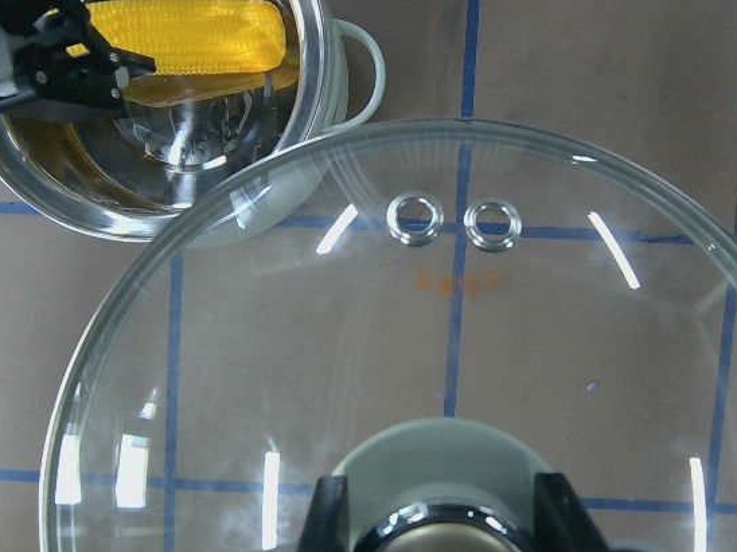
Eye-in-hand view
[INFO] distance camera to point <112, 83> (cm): 34.5
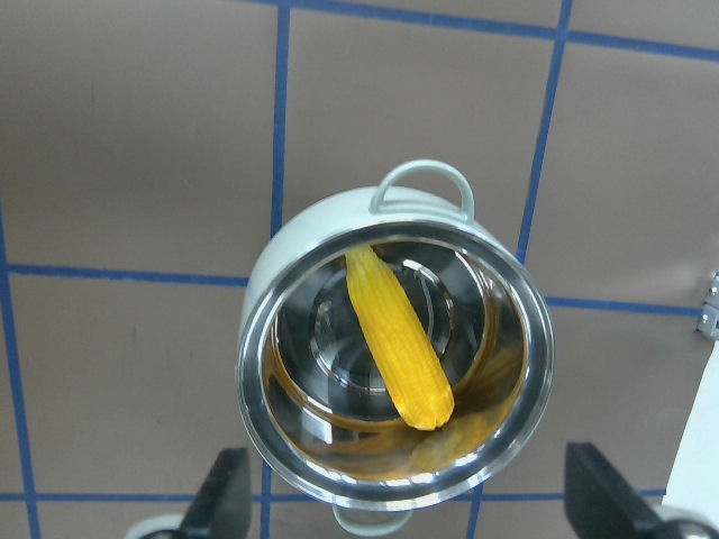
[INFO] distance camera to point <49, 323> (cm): 47.5
